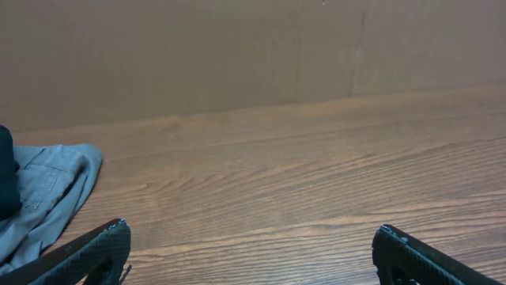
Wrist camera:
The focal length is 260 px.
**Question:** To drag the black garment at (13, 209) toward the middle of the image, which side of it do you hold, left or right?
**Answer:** Right

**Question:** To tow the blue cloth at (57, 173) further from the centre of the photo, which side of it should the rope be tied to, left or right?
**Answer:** Left

